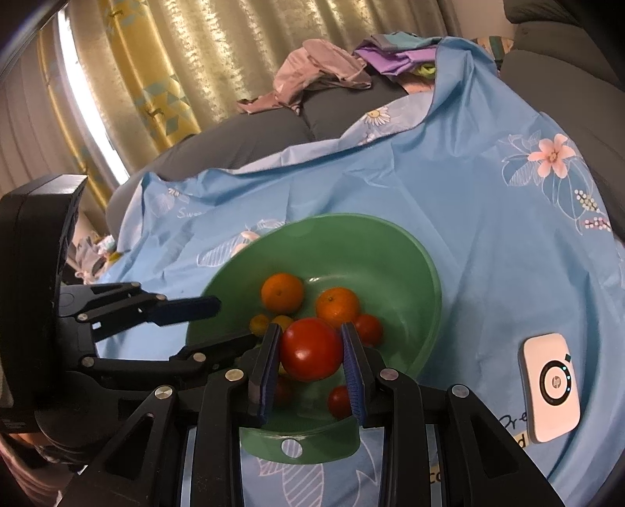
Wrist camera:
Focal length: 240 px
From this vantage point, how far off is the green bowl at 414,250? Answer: Somewhere near 6.7 in.
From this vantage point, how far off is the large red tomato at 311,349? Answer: Somewhere near 4.0 in.
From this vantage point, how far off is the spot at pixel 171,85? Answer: Somewhere near 27.5 in.
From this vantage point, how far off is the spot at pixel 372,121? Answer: Somewhere near 17.7 in.
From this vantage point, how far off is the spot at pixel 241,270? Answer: Somewhere near 9.8 in.
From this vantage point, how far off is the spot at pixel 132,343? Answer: Somewhere near 12.3 in.
